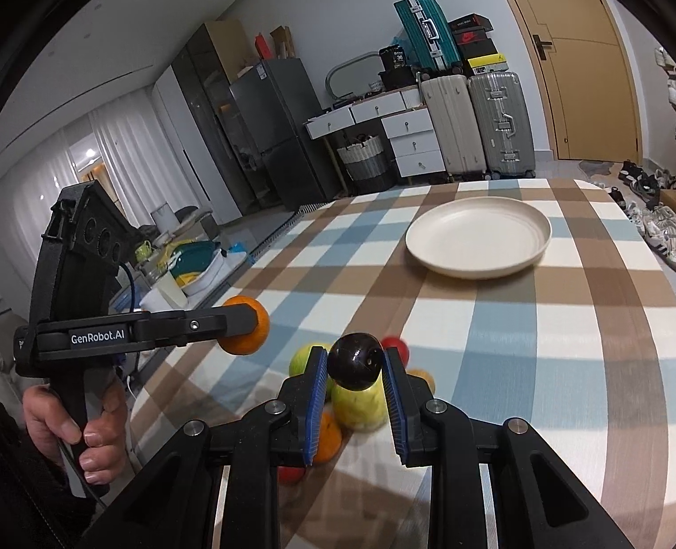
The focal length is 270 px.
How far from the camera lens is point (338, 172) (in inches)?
87.27

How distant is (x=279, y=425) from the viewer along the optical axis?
0.215 ft

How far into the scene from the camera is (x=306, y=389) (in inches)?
3.27

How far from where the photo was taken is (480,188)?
1.519 ft

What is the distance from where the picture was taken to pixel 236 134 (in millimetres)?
2343

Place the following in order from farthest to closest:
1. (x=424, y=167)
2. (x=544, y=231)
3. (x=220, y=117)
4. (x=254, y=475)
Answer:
(x=220, y=117), (x=424, y=167), (x=544, y=231), (x=254, y=475)

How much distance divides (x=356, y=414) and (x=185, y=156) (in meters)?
3.595

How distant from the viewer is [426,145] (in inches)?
64.45

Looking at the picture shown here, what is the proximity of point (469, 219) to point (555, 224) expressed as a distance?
0.133 metres

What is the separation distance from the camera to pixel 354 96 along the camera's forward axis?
6.447 feet

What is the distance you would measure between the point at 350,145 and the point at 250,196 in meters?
1.463

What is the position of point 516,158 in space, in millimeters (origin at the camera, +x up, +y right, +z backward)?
(758, 1108, -1336)

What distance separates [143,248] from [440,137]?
199.8cm

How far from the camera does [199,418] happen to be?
9.93 inches

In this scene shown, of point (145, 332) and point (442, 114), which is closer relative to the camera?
point (145, 332)

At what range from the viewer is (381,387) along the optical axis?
0.168m

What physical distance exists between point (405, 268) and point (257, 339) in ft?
0.739

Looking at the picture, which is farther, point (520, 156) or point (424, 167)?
point (424, 167)

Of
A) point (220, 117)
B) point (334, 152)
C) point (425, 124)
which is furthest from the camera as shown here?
point (220, 117)

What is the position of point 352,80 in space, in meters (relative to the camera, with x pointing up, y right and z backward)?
(1.660, 0.093, -1.886)

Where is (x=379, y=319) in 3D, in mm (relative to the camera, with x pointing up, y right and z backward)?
(-47, 43, -281)

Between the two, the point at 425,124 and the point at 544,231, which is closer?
the point at 544,231

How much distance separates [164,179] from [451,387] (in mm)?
3674
